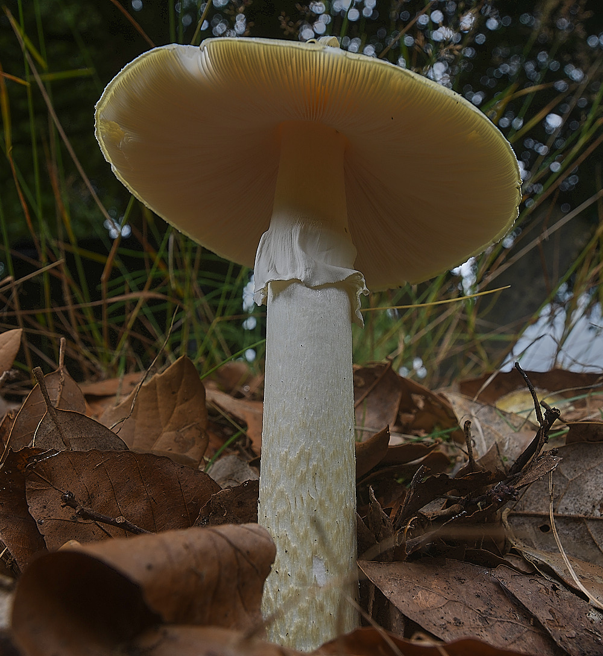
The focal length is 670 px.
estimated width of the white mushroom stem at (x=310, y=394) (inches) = 0.8
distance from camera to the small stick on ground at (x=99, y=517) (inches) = 5.6
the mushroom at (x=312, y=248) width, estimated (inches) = 3.5
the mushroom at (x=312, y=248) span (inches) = 5.8
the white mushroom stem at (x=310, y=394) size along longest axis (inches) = 5.0
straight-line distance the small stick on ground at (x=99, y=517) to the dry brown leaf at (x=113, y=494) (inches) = 0.5
